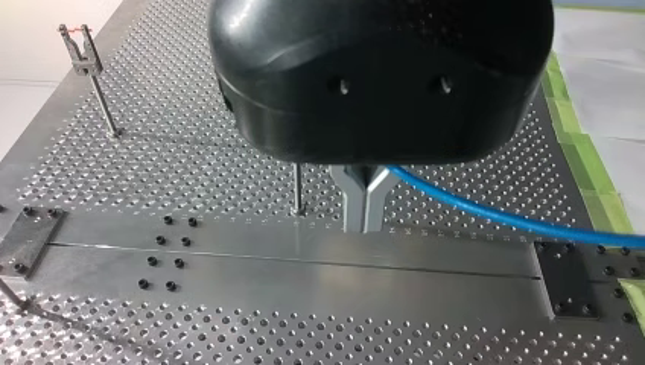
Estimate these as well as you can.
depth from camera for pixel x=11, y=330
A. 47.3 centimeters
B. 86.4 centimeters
A
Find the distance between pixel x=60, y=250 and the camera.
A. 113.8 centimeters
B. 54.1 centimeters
B
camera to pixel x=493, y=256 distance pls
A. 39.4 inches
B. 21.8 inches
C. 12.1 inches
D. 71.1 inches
B
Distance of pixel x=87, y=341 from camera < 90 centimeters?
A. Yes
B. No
A
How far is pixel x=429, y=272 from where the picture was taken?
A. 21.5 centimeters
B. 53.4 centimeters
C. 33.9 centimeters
B
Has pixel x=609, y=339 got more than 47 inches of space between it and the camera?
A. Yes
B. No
B
